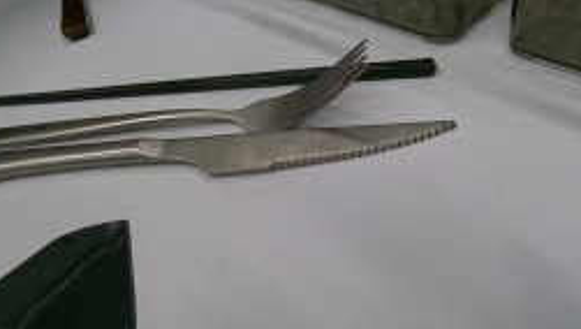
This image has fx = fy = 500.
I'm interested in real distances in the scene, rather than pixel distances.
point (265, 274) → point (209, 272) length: 2.0 centimeters
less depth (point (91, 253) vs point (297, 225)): Point (91, 253)
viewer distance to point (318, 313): 14.8 centimeters
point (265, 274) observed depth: 16.2 centimeters
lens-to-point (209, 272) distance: 16.8 centimeters
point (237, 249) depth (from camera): 17.2 centimeters
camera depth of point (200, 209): 18.9 centimeters
